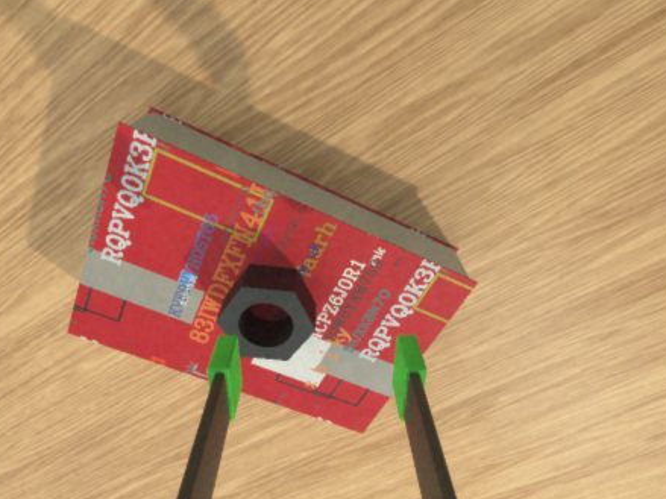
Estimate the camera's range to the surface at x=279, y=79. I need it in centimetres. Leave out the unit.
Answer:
20
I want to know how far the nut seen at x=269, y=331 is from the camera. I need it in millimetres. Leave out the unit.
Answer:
208
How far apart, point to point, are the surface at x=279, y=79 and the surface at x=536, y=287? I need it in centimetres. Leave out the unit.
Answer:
18
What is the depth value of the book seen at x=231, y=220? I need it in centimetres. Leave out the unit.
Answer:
19
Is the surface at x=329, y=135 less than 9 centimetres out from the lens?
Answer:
No
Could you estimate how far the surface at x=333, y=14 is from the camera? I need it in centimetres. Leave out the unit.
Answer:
19
